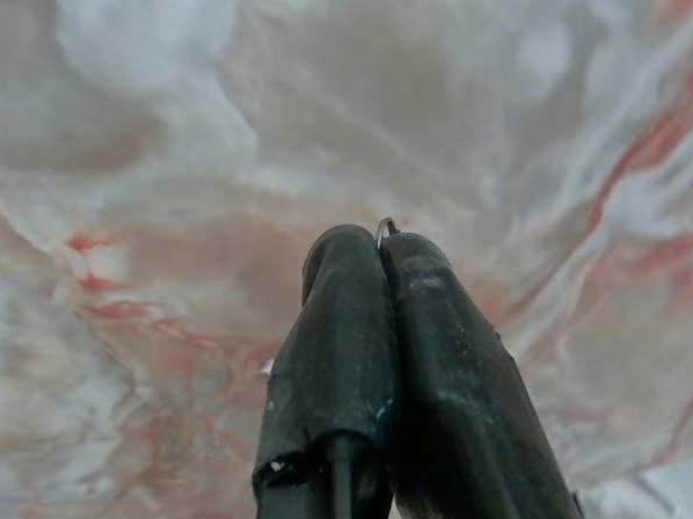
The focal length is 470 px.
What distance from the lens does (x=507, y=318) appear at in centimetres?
27.9

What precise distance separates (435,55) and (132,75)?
0.360 feet

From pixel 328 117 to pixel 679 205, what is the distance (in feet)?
0.684

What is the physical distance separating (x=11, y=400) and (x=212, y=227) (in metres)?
0.140

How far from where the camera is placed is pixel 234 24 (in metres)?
0.154

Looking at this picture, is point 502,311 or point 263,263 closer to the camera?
point 263,263

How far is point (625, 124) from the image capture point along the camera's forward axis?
0.214m

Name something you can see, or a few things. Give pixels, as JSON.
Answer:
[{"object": "thin wire ring", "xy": [386, 224]}]

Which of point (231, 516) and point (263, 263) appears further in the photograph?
point (231, 516)

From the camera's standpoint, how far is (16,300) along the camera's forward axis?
197 millimetres

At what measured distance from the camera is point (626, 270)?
10.92 inches

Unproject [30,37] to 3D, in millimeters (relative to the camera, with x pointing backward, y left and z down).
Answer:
(-144, 99, -70)

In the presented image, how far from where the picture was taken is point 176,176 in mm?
181

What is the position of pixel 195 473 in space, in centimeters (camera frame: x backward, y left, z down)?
(-30.0, 9.9, 13.8)

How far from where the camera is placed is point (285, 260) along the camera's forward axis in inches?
8.52

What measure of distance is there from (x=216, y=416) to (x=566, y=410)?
271 mm

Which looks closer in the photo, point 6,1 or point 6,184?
point 6,1

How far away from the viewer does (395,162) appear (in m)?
0.200
